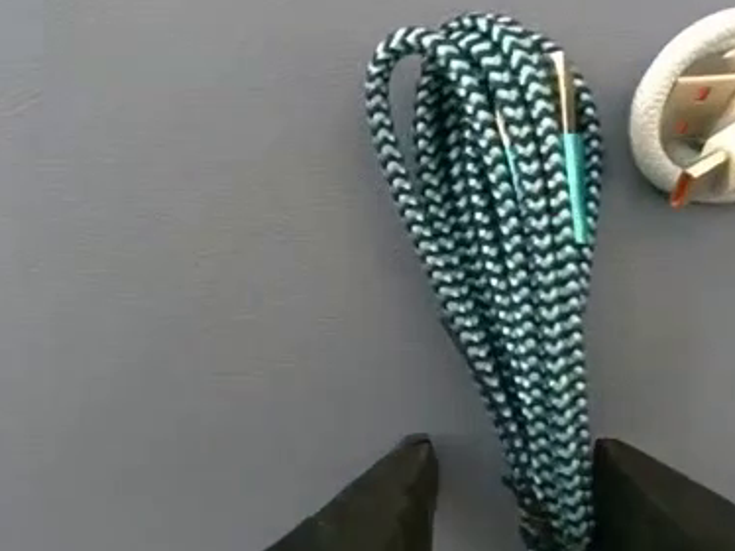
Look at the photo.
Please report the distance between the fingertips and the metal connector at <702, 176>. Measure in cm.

5.5 cm

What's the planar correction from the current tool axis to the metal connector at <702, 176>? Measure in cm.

right by 2.8 cm / up by 4.7 cm

